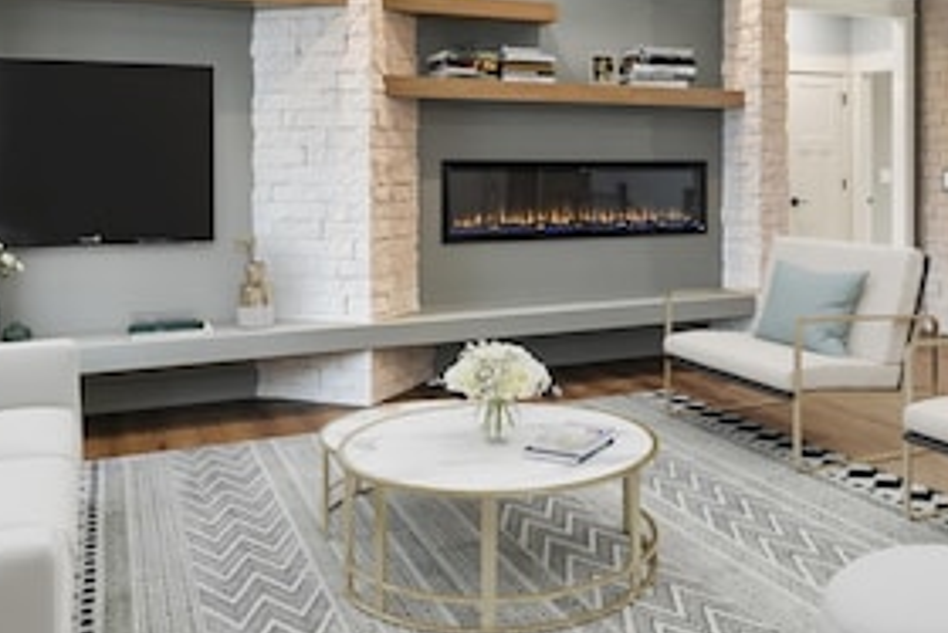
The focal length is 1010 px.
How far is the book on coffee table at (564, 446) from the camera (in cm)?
303.9
